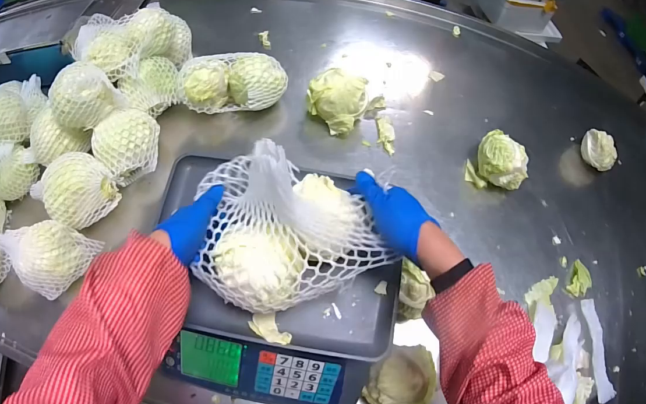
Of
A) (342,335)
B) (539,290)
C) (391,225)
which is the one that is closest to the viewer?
(391,225)

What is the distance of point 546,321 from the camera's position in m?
0.521

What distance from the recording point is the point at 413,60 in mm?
794

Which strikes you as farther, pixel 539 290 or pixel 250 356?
pixel 539 290

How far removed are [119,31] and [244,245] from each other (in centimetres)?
53.7

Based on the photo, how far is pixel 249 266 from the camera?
34.7 cm

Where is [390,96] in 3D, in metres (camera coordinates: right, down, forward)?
(0.150, -0.231, 0.743)

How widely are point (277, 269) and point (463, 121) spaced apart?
1.896 ft

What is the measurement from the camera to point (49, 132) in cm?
52.8

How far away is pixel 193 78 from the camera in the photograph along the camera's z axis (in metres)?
0.602

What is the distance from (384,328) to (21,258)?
0.574 m

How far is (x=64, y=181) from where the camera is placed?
48.2 centimetres

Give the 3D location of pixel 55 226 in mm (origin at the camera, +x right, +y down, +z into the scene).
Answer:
(-441, 25, 472)

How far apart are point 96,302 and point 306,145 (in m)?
0.496

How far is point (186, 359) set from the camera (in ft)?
1.452

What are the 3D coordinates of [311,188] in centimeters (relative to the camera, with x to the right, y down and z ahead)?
(-1.3, -1.5, 39.8)

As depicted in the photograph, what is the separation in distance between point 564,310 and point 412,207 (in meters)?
0.477

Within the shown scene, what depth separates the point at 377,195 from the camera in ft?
1.259

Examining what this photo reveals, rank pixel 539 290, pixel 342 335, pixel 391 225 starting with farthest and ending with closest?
pixel 539 290, pixel 342 335, pixel 391 225

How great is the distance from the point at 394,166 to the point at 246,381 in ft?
1.500

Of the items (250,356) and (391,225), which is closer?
(391,225)

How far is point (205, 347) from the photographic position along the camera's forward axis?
17.31 inches
